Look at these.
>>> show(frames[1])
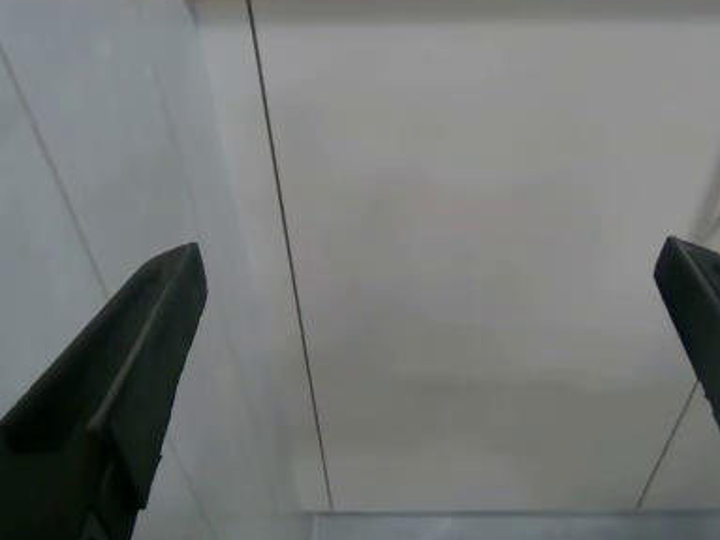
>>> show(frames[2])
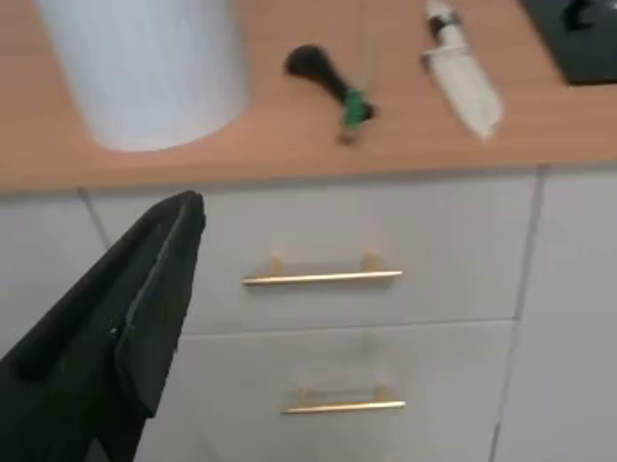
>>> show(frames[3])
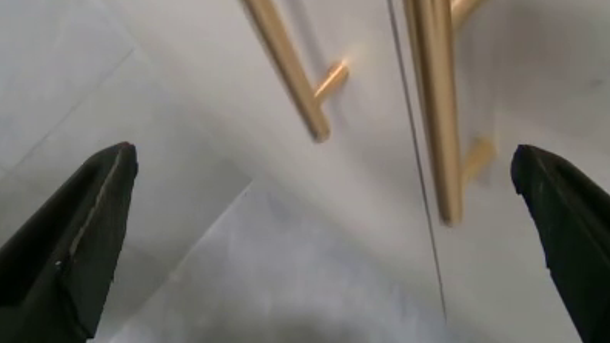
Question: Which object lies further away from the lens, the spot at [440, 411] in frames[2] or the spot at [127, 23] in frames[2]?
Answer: The spot at [440, 411] in frames[2]

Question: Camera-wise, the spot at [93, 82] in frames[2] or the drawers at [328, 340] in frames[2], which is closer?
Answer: The spot at [93, 82] in frames[2]

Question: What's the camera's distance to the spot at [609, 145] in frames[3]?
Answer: 14.3 centimetres

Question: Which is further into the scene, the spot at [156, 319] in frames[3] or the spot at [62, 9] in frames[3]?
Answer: The spot at [156, 319] in frames[3]

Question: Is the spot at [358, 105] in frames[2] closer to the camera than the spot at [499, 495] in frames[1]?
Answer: Yes

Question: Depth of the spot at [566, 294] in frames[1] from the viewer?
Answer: 53.8 centimetres

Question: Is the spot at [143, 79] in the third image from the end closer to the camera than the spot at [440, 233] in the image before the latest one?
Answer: Yes

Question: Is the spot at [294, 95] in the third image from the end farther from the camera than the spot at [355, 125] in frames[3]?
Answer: Yes

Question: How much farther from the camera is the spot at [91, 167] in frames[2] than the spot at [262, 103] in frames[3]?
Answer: 8.8 centimetres

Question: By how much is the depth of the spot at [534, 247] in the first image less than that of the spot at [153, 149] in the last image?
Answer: 20.7 centimetres

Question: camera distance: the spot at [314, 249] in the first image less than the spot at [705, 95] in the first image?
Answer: No

